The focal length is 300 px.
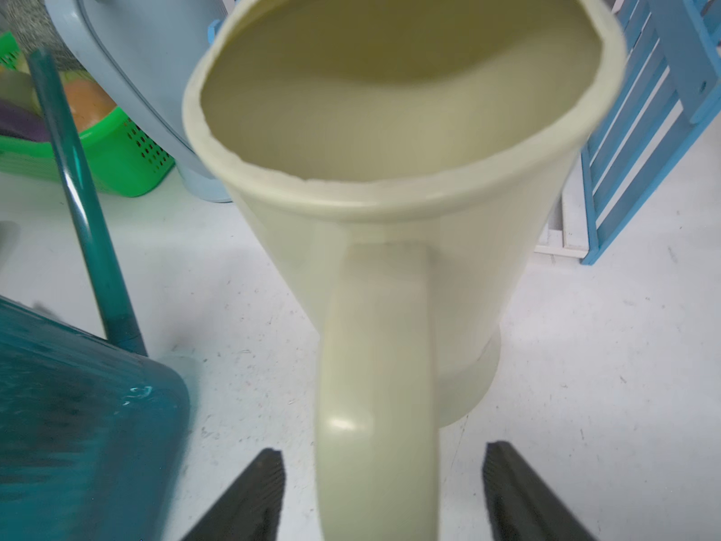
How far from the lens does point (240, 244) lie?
324mm

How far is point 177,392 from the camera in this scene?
23.1 cm

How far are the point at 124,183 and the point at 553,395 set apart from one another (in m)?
0.48

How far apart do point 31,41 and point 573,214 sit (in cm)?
63.6

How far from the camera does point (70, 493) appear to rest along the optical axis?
0.17 m

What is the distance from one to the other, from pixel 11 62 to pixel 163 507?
21.70 inches

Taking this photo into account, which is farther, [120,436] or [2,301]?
[120,436]

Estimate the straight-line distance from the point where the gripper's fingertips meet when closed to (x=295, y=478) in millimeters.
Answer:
152

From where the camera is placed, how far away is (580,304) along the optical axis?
257 millimetres

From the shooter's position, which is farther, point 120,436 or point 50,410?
point 120,436

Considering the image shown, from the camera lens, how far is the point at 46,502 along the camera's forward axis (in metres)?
0.16

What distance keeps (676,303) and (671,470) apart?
0.400 feet

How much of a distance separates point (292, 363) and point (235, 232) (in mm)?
161

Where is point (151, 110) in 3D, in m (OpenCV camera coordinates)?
(-0.161, -0.115, 0.229)

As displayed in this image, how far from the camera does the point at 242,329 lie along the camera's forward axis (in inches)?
10.76

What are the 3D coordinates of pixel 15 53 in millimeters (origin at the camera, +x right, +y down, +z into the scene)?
(-461, -269, 393)

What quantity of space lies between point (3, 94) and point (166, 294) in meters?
0.31

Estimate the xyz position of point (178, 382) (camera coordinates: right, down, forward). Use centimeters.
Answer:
(-14.7, 8.4, 23.7)

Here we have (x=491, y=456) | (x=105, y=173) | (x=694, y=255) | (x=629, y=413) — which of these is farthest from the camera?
(x=105, y=173)

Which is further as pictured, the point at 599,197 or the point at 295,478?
the point at 599,197

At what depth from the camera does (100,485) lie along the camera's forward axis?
0.18m

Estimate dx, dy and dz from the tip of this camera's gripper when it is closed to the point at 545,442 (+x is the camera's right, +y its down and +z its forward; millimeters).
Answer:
(124, 57, 116)

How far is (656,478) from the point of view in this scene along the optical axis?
19.5 cm

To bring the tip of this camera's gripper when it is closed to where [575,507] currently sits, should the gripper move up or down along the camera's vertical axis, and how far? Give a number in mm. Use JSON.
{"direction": "down", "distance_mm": 85}

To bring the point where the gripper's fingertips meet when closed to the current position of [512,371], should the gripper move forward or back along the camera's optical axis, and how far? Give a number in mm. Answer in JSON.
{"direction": "forward", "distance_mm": 142}

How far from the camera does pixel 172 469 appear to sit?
0.22m

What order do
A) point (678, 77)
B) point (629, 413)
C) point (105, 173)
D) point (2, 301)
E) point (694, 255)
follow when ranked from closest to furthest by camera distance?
point (2, 301), point (678, 77), point (629, 413), point (694, 255), point (105, 173)
